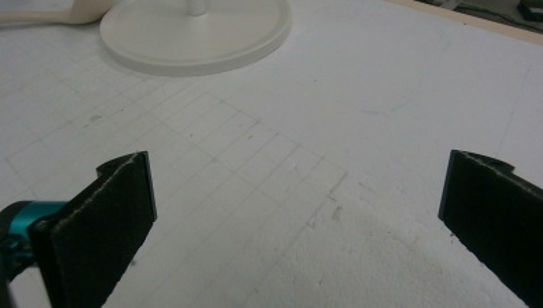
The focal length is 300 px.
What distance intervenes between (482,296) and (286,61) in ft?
0.750

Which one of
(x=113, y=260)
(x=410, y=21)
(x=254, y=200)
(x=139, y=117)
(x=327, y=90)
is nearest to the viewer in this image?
(x=113, y=260)

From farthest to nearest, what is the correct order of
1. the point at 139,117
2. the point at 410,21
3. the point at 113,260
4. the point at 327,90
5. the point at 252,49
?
the point at 410,21 > the point at 252,49 > the point at 327,90 > the point at 139,117 > the point at 113,260

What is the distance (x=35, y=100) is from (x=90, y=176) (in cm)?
11.5

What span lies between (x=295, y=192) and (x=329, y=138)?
0.180 ft

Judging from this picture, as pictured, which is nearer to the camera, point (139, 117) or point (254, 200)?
point (254, 200)

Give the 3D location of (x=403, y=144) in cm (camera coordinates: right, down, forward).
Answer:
(9.5, -0.7, 22.0)

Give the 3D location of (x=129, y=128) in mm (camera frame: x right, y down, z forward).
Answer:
(-110, -20, 230)

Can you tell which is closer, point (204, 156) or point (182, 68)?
point (204, 156)

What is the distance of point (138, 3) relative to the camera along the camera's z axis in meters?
0.351

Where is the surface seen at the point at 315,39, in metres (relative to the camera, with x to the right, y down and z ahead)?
(0.046, -0.120, 0.315)

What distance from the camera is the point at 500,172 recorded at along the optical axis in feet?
0.238

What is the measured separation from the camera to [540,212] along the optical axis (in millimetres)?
64

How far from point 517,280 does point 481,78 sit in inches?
10.13

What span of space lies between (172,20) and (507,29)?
35.9 centimetres

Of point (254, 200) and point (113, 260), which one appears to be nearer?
point (113, 260)

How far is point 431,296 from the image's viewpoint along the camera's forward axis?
15.5 cm

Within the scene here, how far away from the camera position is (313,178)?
0.659ft

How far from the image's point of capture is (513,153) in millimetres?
216

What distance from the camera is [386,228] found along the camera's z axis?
0.179 m

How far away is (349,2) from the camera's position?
14.63 inches

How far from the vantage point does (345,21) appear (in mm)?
339

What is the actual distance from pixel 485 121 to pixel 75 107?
32.9cm
